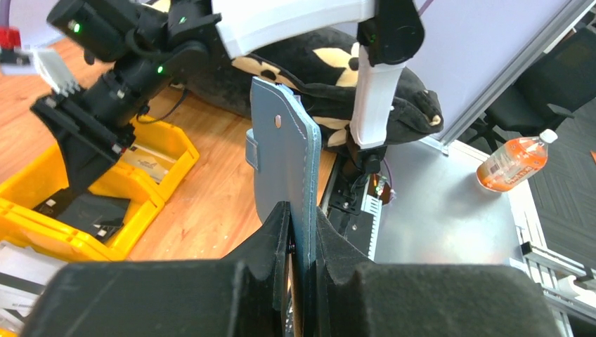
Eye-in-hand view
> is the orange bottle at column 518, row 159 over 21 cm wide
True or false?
false
